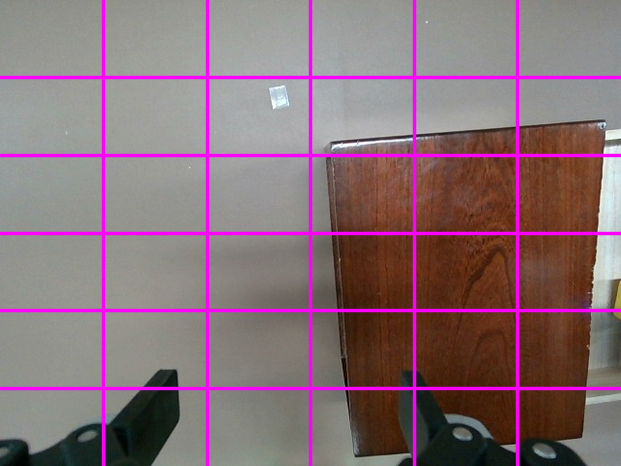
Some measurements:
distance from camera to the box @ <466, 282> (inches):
15
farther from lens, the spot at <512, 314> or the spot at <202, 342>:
spot at <202, 342>
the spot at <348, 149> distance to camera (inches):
14
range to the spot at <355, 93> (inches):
21
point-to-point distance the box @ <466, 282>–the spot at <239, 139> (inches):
14
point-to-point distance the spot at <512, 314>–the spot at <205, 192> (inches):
17
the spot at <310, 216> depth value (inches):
23
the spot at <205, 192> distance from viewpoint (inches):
22
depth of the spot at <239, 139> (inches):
22
